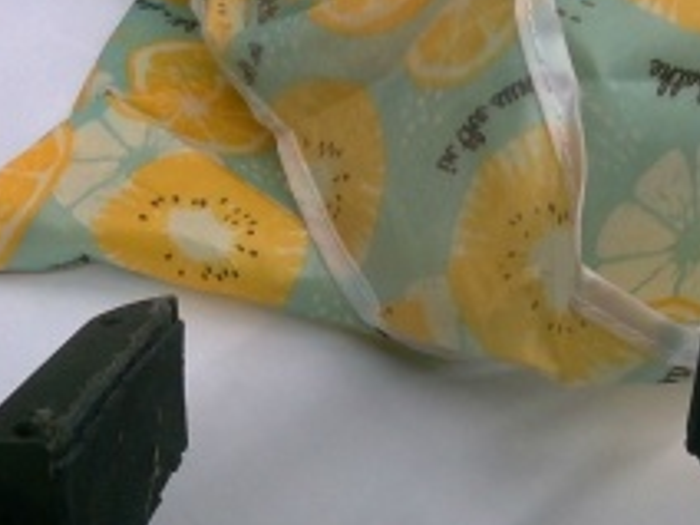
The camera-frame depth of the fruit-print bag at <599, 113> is 13.0 cm.
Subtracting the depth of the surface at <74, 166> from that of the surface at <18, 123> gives 3.7 cm.
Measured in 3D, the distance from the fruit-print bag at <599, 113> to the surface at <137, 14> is 15.7 cm.
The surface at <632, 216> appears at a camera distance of 13.8 cm.
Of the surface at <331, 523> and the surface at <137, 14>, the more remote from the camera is the surface at <137, 14>.
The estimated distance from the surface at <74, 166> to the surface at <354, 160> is 7.0 cm.
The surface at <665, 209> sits 13.8 cm from the camera.
